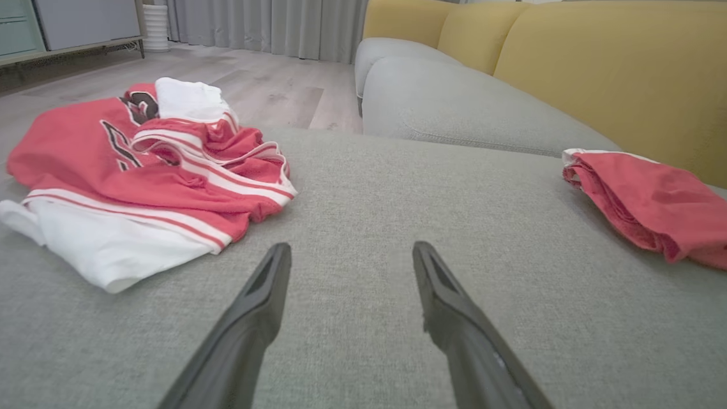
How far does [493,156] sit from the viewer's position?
41.9 centimetres

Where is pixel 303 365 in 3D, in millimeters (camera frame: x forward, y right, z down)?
(148, -30, 80)

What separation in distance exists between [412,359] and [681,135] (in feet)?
2.823

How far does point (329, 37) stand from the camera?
3443 mm

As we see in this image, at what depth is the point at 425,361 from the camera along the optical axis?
0.158 m

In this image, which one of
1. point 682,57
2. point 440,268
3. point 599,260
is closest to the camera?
point 440,268

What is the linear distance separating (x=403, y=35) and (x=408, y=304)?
288.1cm

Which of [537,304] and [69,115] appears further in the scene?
[69,115]

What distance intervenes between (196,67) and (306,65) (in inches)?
42.03

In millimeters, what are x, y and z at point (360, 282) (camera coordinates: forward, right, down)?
(193, -1, 49)

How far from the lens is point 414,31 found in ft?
8.635

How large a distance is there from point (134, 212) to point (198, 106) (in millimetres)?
160

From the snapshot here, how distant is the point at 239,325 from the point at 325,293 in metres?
0.118

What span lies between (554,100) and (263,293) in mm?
1290

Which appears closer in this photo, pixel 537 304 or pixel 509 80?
pixel 537 304

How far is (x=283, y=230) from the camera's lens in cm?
22.4

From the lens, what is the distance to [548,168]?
408 mm

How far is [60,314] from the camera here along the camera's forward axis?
148 millimetres

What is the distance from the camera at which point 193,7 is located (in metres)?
3.214

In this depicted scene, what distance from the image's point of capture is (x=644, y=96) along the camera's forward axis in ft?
2.525

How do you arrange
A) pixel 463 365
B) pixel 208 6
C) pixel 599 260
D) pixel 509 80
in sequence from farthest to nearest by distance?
1. pixel 208 6
2. pixel 509 80
3. pixel 599 260
4. pixel 463 365

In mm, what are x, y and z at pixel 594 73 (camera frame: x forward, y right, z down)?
(943, 676, -385)

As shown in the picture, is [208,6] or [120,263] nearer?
[120,263]
